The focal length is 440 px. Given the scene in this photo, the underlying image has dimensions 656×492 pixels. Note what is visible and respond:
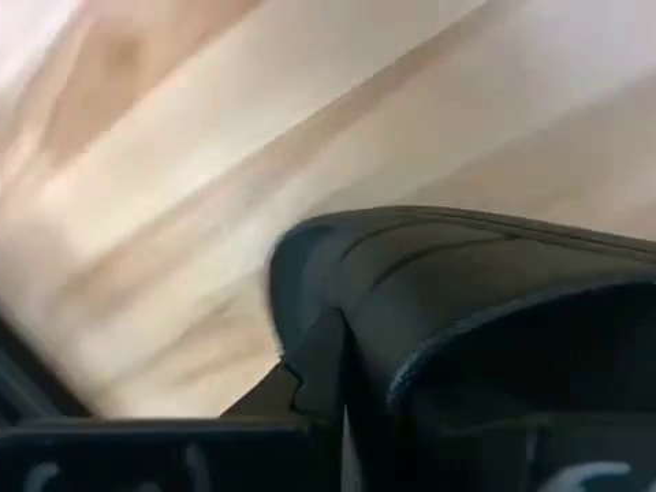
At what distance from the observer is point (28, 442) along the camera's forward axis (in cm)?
3.4

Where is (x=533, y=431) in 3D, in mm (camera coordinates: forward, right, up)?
(35, 16, -15)

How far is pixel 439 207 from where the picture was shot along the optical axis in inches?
5.81

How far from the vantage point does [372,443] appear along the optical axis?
7.5cm

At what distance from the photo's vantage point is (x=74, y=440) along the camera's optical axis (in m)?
0.034

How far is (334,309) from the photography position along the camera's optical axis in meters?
0.104

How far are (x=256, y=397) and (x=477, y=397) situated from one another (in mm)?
31

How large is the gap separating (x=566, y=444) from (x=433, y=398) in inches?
1.09

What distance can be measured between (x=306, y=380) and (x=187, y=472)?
0.110ft

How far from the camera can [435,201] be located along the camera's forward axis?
0.147m

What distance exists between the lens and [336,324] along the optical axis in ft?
0.308

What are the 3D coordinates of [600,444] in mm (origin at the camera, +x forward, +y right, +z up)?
(36, 22, -16)

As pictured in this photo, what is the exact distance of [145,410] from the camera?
220 mm
